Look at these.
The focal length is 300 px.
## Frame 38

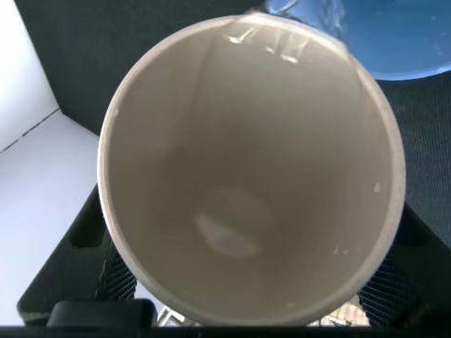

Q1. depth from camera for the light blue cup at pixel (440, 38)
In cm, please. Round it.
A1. Around 12 cm

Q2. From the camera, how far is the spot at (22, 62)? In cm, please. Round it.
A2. Around 46 cm

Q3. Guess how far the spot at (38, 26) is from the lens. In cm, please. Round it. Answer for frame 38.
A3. Around 40 cm

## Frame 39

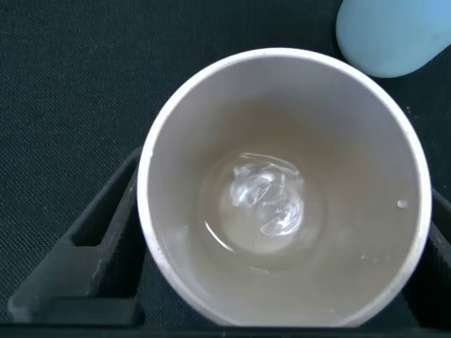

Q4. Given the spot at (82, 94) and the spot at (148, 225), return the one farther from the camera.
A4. The spot at (82, 94)

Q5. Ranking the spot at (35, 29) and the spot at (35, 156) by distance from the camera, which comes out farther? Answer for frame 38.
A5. The spot at (35, 156)

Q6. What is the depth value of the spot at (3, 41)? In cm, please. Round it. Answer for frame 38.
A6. Around 42 cm

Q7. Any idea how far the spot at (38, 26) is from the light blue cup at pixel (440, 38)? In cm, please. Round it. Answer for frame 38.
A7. Around 46 cm

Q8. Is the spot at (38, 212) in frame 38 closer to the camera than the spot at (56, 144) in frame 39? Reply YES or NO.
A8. NO

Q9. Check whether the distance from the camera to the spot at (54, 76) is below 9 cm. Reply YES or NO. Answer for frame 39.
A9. NO

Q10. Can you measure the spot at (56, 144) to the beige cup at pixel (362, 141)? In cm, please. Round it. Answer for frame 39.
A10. Around 17 cm

